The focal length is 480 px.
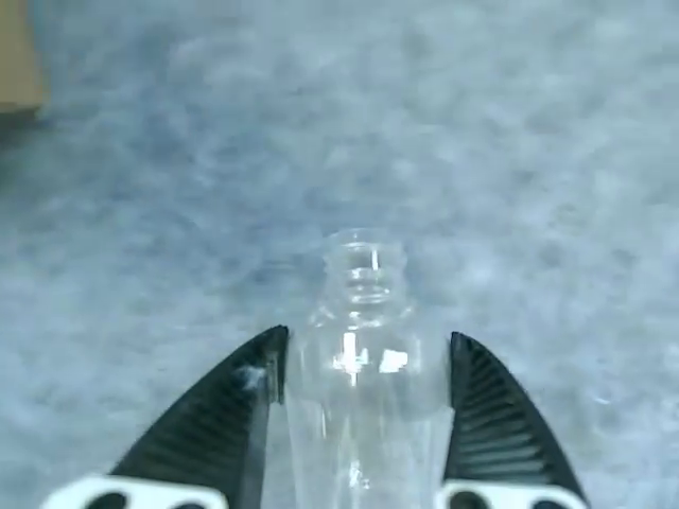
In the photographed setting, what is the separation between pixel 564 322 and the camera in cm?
13.7

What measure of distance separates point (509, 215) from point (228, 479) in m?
0.09

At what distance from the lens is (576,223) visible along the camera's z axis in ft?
0.42

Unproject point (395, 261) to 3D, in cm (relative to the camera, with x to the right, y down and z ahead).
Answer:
(1.2, 0.2, 12.9)

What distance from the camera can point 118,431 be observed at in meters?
0.15

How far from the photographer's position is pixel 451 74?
0.12 metres

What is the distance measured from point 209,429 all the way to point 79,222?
0.07 metres

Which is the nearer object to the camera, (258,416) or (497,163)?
(258,416)

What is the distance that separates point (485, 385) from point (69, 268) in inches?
4.39

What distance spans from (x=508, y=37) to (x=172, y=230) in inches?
3.83

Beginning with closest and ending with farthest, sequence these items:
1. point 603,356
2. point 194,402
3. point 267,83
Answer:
1. point 194,402
2. point 267,83
3. point 603,356

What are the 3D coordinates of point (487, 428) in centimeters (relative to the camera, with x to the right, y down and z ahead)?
(2.6, 3.3, 9.1)

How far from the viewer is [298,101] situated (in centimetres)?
11.8

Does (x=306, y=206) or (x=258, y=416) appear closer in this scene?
(x=258, y=416)

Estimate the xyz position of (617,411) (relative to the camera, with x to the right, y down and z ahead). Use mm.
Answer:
(81, 48, 146)

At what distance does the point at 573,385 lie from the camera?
0.469 feet

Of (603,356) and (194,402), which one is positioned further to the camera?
(603,356)

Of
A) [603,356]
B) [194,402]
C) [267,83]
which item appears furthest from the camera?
[603,356]

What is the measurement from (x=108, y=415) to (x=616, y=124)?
0.16m

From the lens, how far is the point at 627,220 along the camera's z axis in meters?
0.13

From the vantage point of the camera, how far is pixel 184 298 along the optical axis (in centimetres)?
13.4

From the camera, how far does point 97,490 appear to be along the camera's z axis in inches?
2.77

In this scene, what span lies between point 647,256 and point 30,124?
0.16 m
